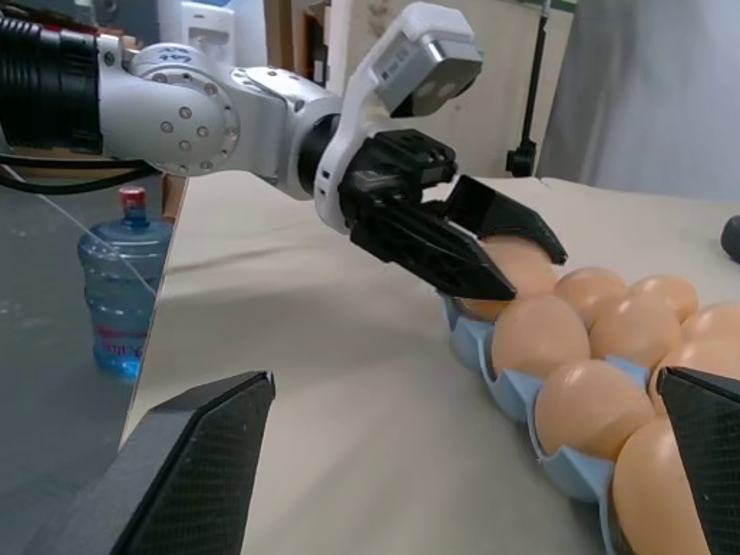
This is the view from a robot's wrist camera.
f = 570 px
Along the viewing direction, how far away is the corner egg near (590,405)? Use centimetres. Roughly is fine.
19 centimetres
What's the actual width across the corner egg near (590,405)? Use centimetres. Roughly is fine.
4 centimetres
